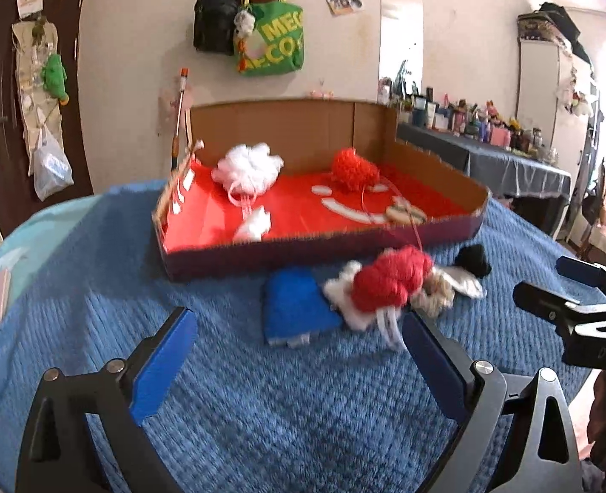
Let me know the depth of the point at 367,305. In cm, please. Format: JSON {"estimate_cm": 17.9}
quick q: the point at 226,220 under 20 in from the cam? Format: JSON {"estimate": true}
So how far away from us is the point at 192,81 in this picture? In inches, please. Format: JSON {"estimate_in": 41.1}
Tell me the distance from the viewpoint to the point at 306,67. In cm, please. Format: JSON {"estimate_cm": 111.8}
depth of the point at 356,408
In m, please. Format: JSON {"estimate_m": 0.131}
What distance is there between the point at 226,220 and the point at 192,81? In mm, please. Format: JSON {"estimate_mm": 1178}
